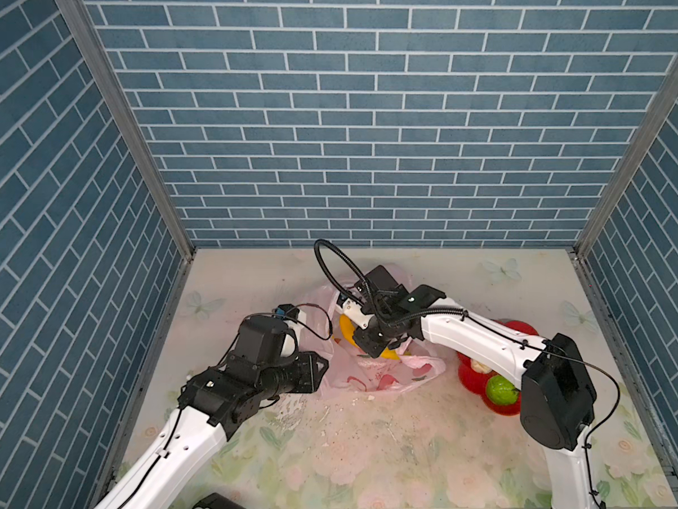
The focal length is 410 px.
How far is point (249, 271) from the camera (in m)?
1.202
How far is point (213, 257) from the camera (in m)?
1.233
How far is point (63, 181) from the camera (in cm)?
76.4
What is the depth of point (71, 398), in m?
0.784
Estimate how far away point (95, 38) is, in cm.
81.6
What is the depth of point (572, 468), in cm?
57.4
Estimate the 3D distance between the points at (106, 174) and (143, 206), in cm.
15.7
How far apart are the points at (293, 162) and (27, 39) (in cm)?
52.7
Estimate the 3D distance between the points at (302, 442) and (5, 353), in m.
0.532
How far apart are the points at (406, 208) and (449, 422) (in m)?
0.576
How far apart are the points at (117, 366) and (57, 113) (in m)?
0.527
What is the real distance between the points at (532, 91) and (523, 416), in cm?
71.4
